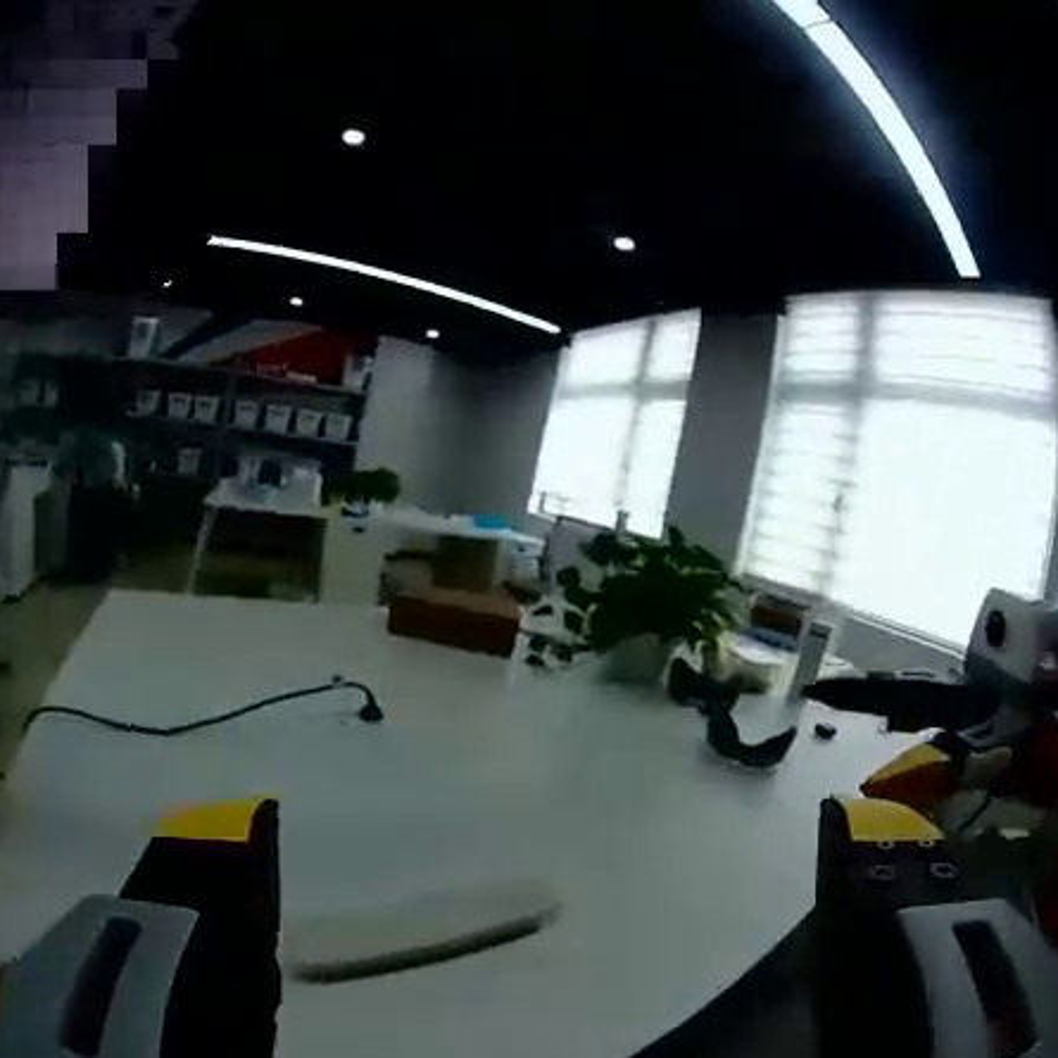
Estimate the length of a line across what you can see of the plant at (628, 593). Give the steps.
True span: about 46.8 cm
Endpoints: (542, 601), (737, 584)
Apparent span = sqrt((737 - 542)^2 + (601 - 584)^2) = 196 px
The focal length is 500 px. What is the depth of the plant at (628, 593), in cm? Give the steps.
Depth = focal length * true span / apparent span = 500 * 46.8 / 196 = 119.4 cm
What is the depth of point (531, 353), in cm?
523.9
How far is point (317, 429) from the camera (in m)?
5.009
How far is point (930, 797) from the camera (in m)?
0.190
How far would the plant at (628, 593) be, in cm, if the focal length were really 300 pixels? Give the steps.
Depth = focal length * true span / apparent span = 300 * 46.8 / 196 = 71.6 cm
